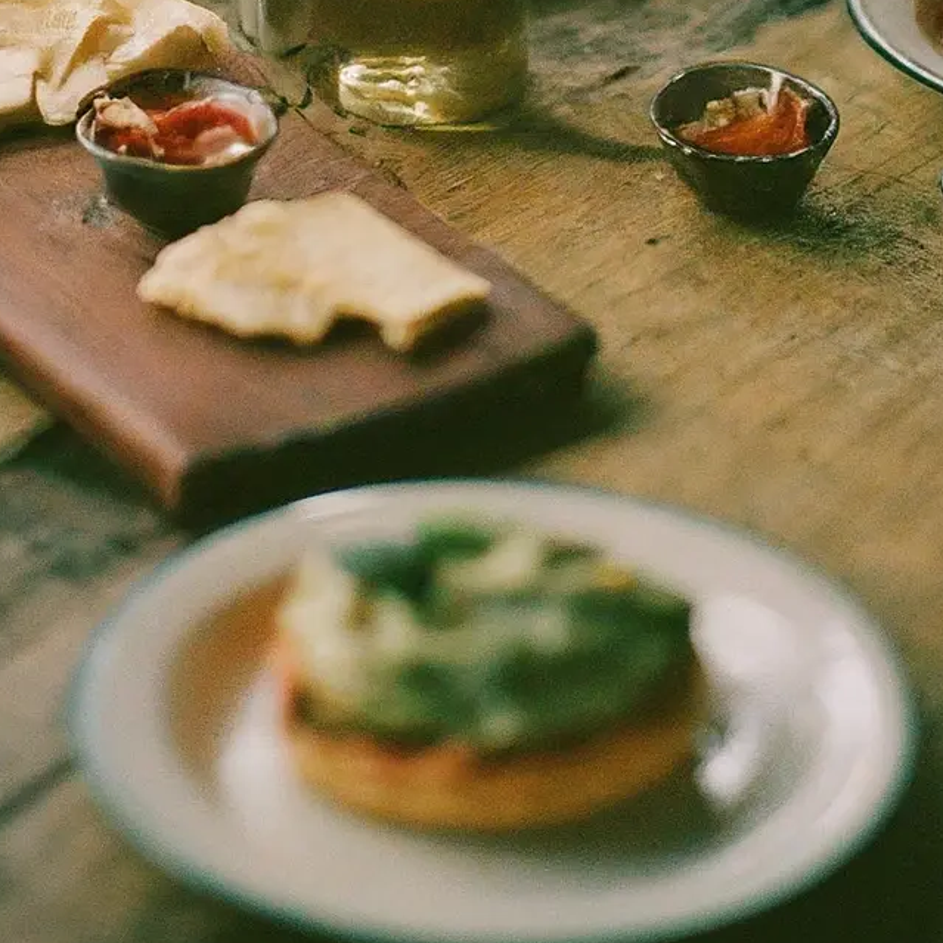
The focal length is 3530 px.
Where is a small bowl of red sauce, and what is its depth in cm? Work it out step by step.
Position in the image: (177, 145)
Endpoints: (84, 151), (279, 130)
Span in the image = √((279 - 84)² + (151 - 130)²) = 196 px
Actual span ≈ 6.7 cm
Distance from the camera = focal length · actual span / span in the image = 3530 · 6.7 / 196 = 120.7 cm
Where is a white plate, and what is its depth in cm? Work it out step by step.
Position in the image: (534, 884)
Endpoints: (76, 737), (909, 748)
Span in the image = √((909 - 76)² + (748 - 737)²) = 833 px
Actual span ≈ 22.8 cm
Distance from the camera = focal length · actual span / span in the image = 3530 · 22.8 / 833 = 96.6 cm
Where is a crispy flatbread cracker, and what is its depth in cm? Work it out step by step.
Position in the image: (312, 272)
Endpoints: (149, 269), (489, 287)
Span in the image = √((489 - 149)² + (287 - 269)²) = 340 px
Actual span ≈ 11.1 cm
Distance from the camera = focal length · actual span / span in the image = 3530 · 11.1 / 340 = 115.2 cm
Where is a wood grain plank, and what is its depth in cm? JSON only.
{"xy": [90, 270], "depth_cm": 117.8}
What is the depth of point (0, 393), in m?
1.154
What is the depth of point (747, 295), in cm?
121.2
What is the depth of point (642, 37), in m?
1.404
